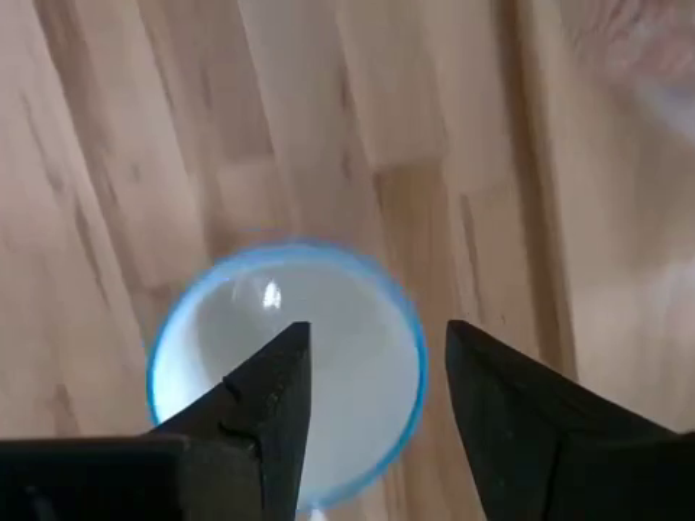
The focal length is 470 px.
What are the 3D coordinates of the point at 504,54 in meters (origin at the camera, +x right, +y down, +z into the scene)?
(0.080, -0.106, 0.242)

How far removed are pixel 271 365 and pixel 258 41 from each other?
0.624ft

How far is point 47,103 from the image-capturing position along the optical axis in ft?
0.70

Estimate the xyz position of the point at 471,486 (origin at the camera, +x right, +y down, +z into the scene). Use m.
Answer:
(0.074, 0.136, 0.282)

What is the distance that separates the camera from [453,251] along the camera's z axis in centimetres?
25.5

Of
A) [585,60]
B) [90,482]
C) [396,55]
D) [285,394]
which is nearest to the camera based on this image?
[90,482]

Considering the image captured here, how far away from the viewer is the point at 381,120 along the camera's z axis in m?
0.24

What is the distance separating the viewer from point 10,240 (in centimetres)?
22.0

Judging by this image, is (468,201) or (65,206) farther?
(468,201)

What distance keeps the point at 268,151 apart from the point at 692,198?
202mm

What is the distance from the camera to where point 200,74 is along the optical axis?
0.22 meters

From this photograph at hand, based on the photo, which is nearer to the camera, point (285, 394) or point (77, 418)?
point (285, 394)

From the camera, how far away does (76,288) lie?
22.8cm

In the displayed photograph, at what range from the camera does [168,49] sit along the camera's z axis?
0.712 feet

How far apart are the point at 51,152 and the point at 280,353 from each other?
0.637 ft

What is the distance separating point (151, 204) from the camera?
227 millimetres

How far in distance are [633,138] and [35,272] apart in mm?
286

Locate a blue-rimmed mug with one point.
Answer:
(352,355)
